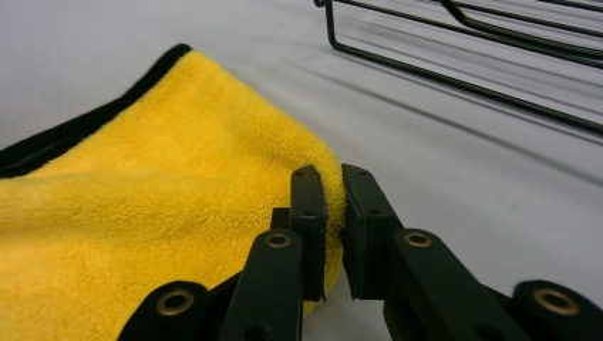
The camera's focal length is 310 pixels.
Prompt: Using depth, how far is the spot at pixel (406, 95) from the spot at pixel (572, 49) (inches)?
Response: 3.8 inches

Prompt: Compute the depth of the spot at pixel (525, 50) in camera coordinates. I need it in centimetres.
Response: 17.3 centimetres

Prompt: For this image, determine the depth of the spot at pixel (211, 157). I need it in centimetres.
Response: 15.1 centimetres

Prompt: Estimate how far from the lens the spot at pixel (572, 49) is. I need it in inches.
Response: 6.7 inches

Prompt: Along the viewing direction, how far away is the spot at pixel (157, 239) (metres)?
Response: 0.119 metres

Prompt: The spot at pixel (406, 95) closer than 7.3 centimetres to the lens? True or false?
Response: false

